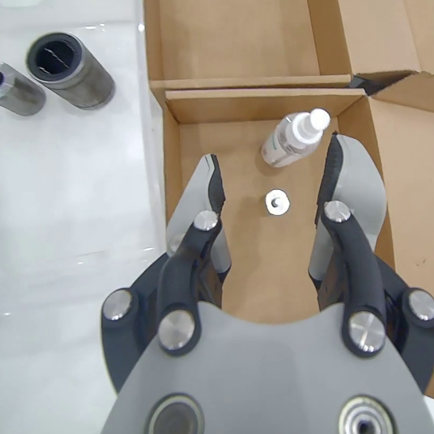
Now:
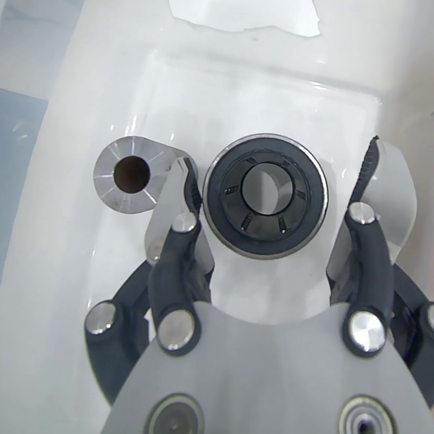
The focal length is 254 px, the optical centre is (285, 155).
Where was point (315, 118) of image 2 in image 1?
[108, 44]
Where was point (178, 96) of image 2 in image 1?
[20, 54]
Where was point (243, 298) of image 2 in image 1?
[93, 153]
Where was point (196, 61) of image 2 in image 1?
[26, 33]
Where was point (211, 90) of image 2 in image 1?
hidden
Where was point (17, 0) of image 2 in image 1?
out of view
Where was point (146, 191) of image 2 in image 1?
[3, 84]
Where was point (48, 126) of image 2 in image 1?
out of view
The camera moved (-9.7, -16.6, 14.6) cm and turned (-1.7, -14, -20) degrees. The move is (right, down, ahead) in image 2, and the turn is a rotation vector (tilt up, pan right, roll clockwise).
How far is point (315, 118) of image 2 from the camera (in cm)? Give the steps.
Match in image 1: (108, 44)
Lens distortion: too large to triangulate
Estimated depth ≈ 17.8 cm
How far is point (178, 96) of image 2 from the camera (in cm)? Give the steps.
Match in image 1: (20, 54)
Lens distortion: too large to triangulate
Estimated depth ≈ 17.6 cm
